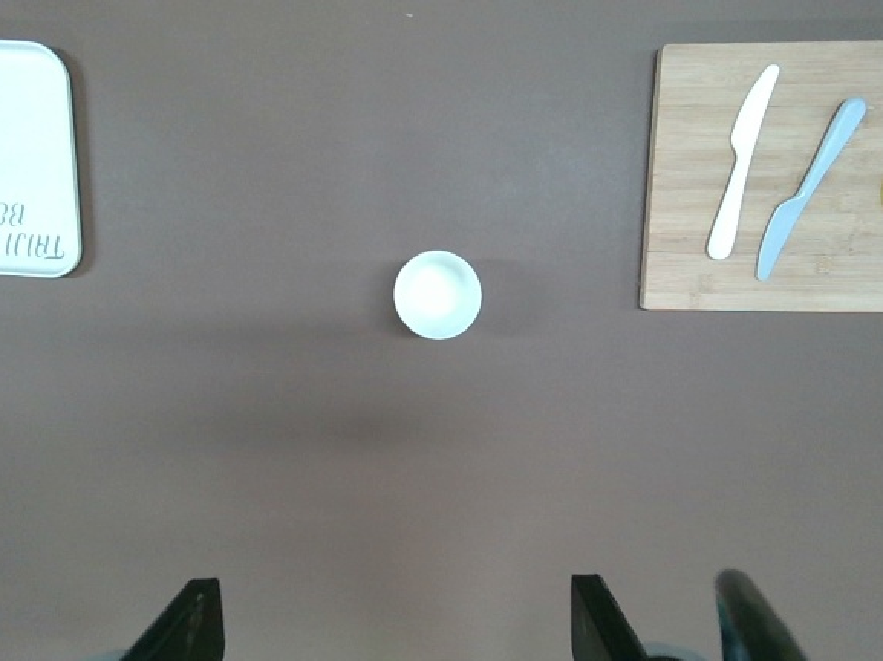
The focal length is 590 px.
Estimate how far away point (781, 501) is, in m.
0.63
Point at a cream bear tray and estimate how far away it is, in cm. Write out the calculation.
Position in the image: (5, 152)
Endpoints: (13, 42), (13, 276)
Size in pixels = 276 - 42 = 234 px
Physical size ≈ 22.2 cm
Depth = focal length · physical size / size in pixels = 590 · 22.2 / 234 = 56.0 cm
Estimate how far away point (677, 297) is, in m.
0.57
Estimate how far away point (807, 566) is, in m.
0.64
